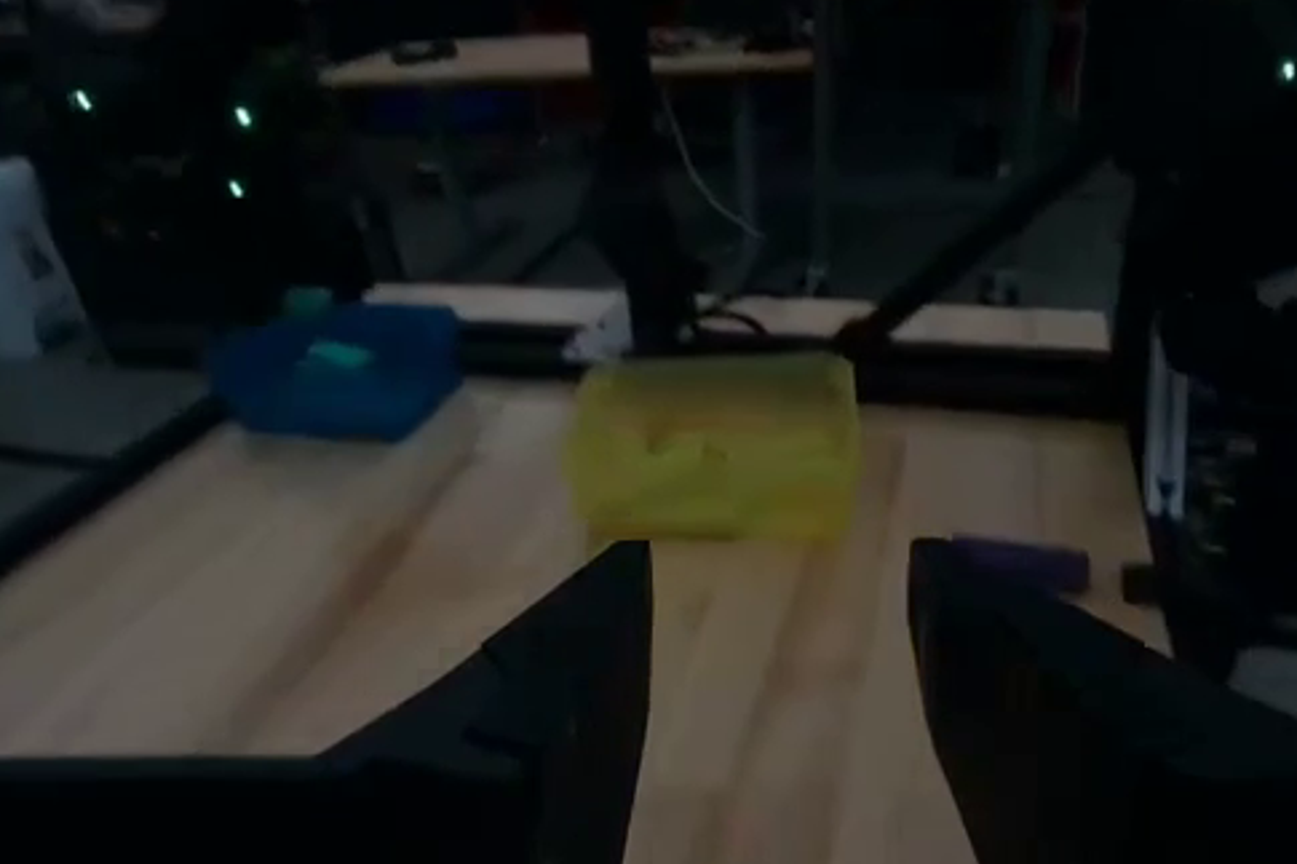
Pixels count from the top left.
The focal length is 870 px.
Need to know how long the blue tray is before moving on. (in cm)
About 20.1 cm.
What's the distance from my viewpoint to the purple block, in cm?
About 48.6 cm.
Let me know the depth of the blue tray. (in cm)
About 69.6 cm.
